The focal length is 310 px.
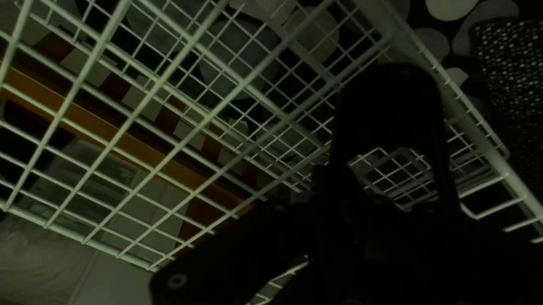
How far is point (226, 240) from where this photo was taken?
0.331ft

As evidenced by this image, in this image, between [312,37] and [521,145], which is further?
[521,145]

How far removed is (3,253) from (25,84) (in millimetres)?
1106

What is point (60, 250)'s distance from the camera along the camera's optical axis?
1.235m

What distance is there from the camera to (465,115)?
5.52 inches

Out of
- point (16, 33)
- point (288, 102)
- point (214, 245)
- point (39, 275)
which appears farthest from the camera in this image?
point (39, 275)

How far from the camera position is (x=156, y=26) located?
0.321 meters

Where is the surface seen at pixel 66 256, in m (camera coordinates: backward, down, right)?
(-1.236, 0.411, -0.822)

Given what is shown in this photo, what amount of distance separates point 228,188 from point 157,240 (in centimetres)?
79.6

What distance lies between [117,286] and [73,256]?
320 mm

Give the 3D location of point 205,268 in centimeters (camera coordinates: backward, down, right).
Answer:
(-8.9, 3.3, -1.9)

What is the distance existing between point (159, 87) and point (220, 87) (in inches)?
8.99

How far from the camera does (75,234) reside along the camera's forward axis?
23.4cm

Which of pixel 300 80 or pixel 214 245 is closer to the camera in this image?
pixel 214 245

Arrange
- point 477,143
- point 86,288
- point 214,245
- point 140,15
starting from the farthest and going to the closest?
point 86,288
point 140,15
point 477,143
point 214,245

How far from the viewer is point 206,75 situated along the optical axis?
35.5 cm

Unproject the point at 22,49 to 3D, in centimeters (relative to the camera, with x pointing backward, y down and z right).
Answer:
(-13.3, -4.5, -10.7)

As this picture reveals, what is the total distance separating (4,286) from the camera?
1202 millimetres

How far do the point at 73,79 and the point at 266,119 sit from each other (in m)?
0.271

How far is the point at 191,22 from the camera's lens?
30.6 centimetres

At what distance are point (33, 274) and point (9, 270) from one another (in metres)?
0.079

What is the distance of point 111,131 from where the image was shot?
1.508 ft

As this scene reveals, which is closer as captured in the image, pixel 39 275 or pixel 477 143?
pixel 477 143
